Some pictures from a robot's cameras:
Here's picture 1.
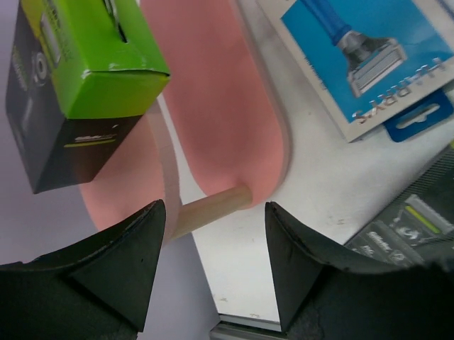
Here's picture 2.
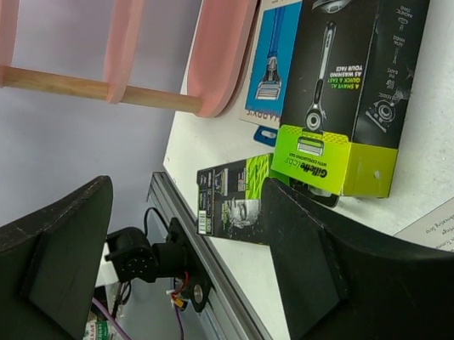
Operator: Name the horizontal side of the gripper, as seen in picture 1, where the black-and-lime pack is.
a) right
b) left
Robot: b)
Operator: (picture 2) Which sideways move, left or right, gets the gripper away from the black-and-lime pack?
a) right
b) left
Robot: b)
